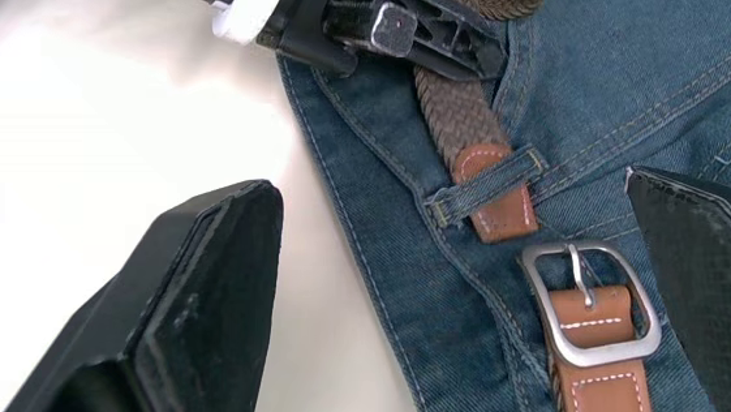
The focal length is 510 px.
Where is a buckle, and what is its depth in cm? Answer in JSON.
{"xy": [641, 347], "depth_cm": 17.3}
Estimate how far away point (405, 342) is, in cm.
18.6
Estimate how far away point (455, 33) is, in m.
0.187
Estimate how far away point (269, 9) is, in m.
0.158
